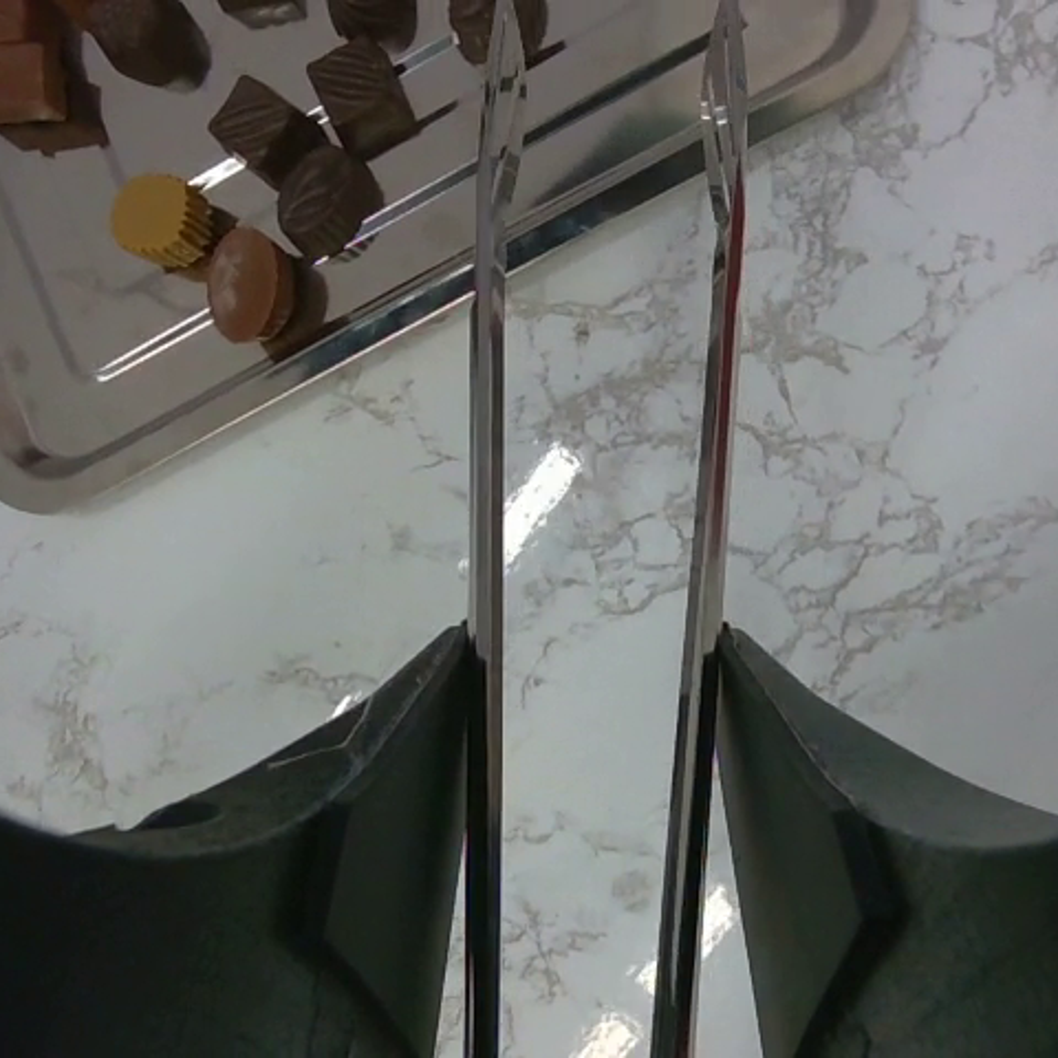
- If this photo were printed on thin paper and viewed from the printed side, on which side would the tray seen at (82, 364) be: left or right?
- Left
- Is the strip of image to the left of the tray seen at (82, 364) narrower than the strip to its right?
- Yes
